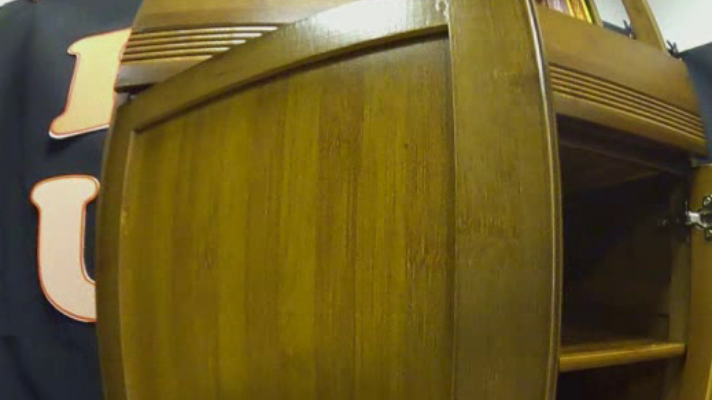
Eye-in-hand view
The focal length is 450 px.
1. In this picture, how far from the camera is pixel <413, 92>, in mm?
171 mm, roughly.
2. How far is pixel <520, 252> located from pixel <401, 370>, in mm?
66 mm or so.
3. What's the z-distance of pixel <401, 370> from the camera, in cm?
Close to 15 cm.
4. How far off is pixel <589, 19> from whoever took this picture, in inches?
About 24 in.
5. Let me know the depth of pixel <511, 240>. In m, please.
Around 0.14 m.
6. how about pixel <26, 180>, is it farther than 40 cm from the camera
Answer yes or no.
Yes.
